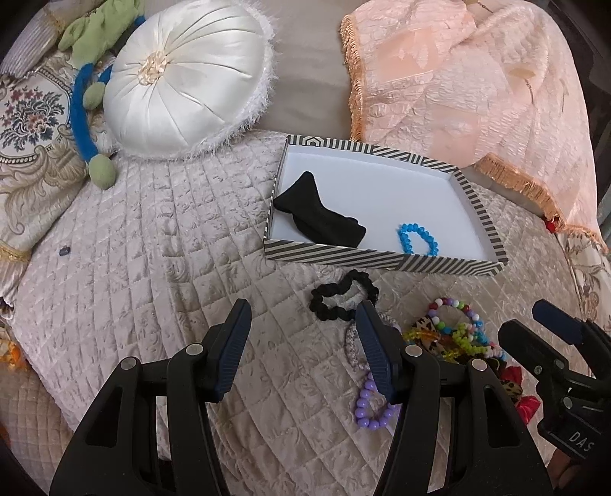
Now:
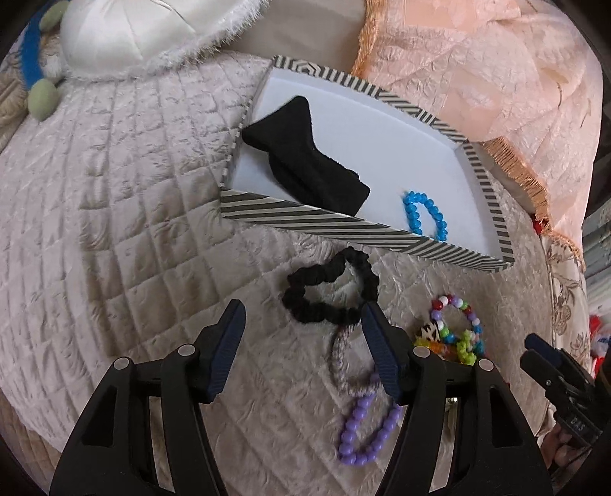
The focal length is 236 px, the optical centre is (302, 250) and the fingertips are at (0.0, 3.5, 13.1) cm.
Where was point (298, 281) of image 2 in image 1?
[318, 292]
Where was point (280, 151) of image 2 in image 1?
[299, 212]
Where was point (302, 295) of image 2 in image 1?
[321, 301]
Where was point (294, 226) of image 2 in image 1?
[314, 260]
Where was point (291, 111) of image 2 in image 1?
[302, 184]
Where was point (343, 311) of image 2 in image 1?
[351, 312]
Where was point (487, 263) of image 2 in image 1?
[479, 267]
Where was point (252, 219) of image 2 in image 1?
[286, 258]
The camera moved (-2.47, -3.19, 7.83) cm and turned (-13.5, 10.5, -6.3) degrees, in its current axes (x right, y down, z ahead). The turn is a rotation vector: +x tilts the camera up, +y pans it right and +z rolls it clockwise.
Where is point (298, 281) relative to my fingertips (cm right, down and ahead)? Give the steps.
Same point in image 1: (318, 292)
Lens distortion: small
Without the rotation = (318, 292) rotated by (13.5, -10.5, 6.3) degrees = (273, 235)
Parallax in y = 235 - 281 = -46 px
Pixels from centre = 235 - 250 = -15 px
Depth = (focal length * move down - pixels from centre * move ahead) / parallax = (236 * (-3.19) - (-15) * 7.83) / (-46) = (-752.84 - (-117.45)) / (-46) = -635.39 / (-46) = 13.8 cm
Right of the camera = (x - centre x) * depth / focal length = (298 - 302) * 13.8 / 236 = -0.2 cm
Down from the camera = (y - centre y) * depth / focal length = (281 - 250) * 13.8 / 236 = 1.8 cm
From the fingertips = (right, down, depth) - fingertips = (-0.2, 1.8, 13.8) - (0.0, 3.5, 13.1) = (-0.2, -1.7, 0.7) cm
Between the fingers? maybe
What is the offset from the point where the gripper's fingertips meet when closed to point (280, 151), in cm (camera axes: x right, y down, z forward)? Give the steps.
Same point in image 1: (299, 212)
Lens distortion: too large to triangulate
Estimated depth ~ 14.6 cm
Right of the camera ~ -1.5 cm
Down from the camera ~ -6.5 cm
From the fingertips = (right, down, depth) - fingertips = (-1.5, -6.5, 14.6) - (0.0, 3.5, 13.1) = (-1.5, -10.0, 1.5) cm
Between the fingers? no
